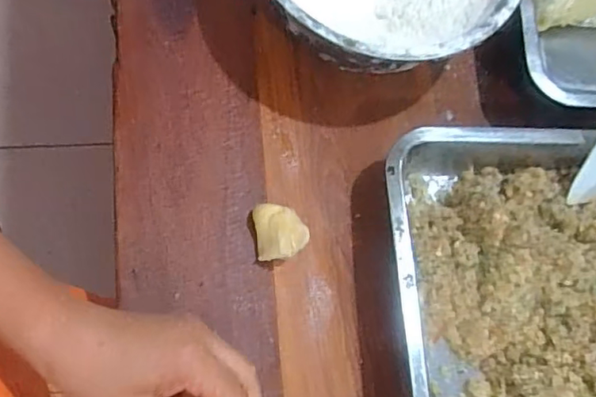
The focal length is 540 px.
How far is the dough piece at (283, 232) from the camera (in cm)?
42.5
